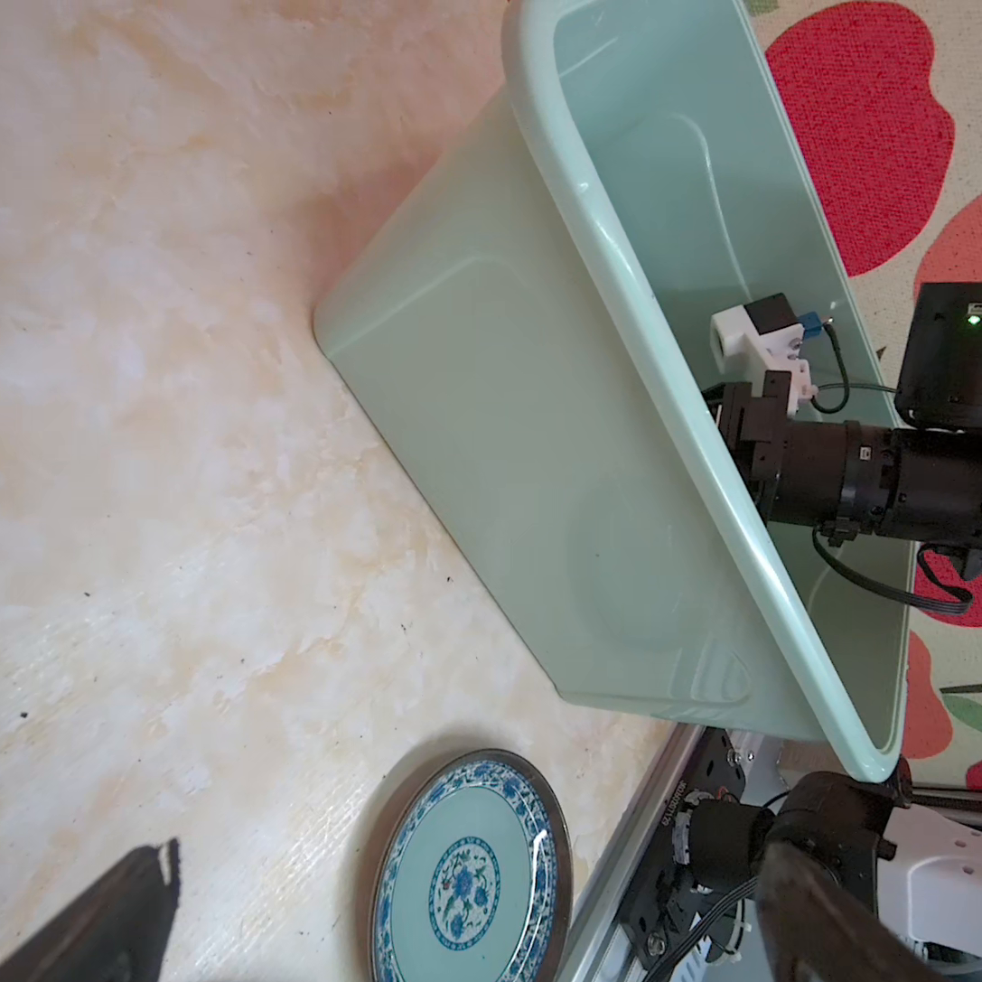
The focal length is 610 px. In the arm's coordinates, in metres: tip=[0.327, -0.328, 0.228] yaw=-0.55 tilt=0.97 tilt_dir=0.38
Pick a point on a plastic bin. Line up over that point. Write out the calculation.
Plastic bin: pixel (617, 277)
Going straight down, the gripper lands at: (126, 766)
Offset right in the picture ≈ 0.083 m
Offset up in the picture ≈ 0.149 m
Picture right, in the arm's axes = (cos(yaw), sin(yaw)) = (cos(-0.55), sin(-0.55)) = (0.853, -0.523)
Picture up, in the arm's axes = (-sin(yaw), cos(yaw)) = (0.523, 0.853)
Move = offset right * picture right + offset up * picture up = 0.083 * (0.853, -0.523) + 0.149 * (0.523, 0.853) = (0.149, 0.084) m
Target = tip + move = (0.327, -0.328) + (0.149, 0.084) = (0.476, -0.244) m
Distance to move = sqrt(0.149^2 + 0.084^2) = 0.171 m
Lined up already (within 0.02 m)? 0.171 >= 0.02, so no
